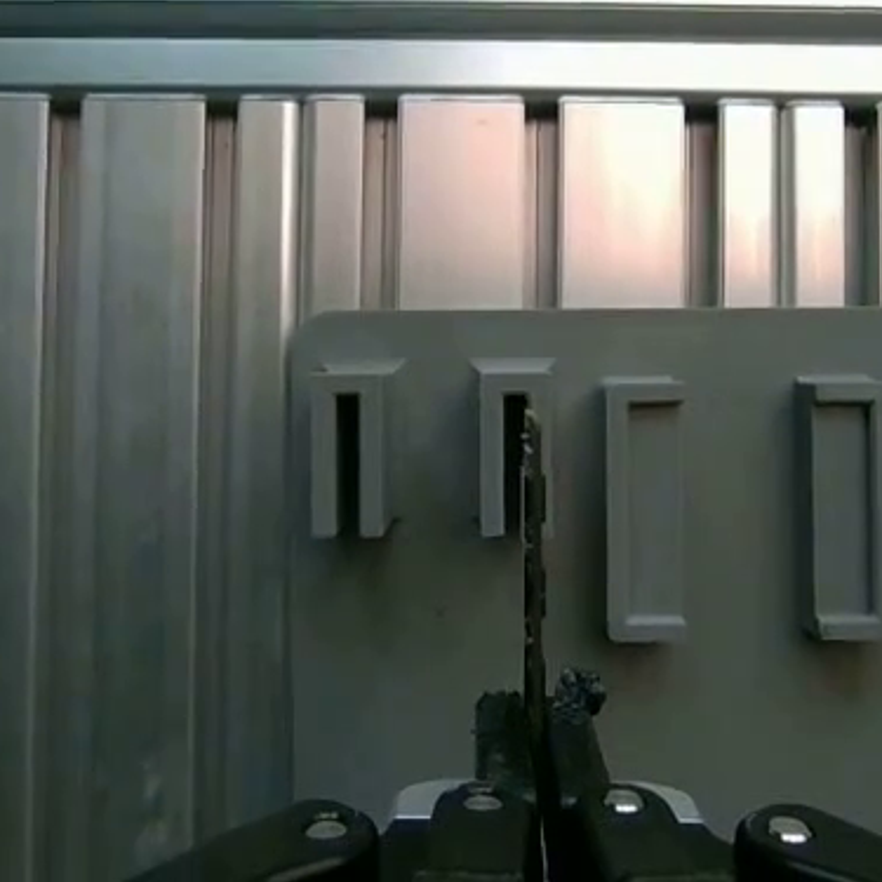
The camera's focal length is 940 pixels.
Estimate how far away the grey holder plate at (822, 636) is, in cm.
22.3
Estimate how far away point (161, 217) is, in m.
0.229
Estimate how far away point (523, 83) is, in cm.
22.9
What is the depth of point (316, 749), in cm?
22.0
